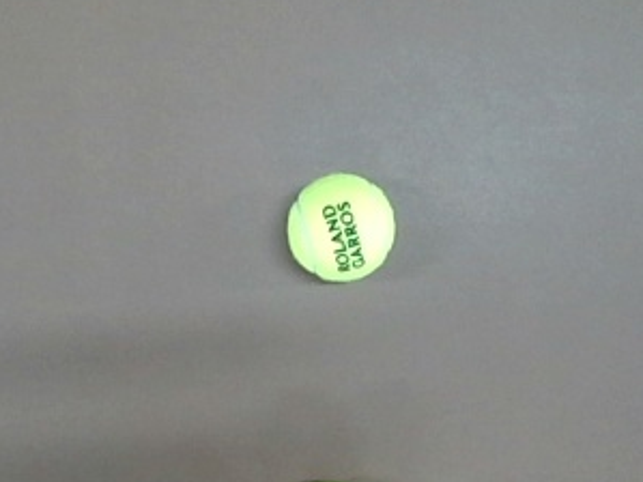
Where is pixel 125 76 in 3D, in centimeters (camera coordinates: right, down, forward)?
(-13.0, -10.8, 56.1)

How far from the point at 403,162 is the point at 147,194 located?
0.17 meters

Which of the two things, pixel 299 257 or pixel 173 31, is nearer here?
pixel 299 257

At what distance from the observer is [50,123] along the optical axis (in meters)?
0.56

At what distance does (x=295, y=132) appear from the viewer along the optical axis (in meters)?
0.56

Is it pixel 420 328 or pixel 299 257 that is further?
pixel 420 328

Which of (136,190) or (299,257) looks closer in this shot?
(299,257)

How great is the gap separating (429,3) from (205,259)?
0.22 m

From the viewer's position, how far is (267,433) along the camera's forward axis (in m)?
0.57

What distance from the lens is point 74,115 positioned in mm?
561

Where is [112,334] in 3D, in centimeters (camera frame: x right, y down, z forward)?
(-14.3, 6.5, 56.4)

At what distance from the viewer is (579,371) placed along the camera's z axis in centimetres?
57.1

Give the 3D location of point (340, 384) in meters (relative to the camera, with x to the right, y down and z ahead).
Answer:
(0.013, 0.099, 0.568)

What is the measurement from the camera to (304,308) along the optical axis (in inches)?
22.30

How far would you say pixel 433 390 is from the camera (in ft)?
1.87

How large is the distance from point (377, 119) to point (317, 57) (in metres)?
0.06

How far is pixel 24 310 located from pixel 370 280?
238 mm

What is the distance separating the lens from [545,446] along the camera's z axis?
0.57 m

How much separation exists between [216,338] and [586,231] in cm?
26.1

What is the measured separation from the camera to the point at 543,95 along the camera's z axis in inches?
22.34

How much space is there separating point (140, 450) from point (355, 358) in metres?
0.16
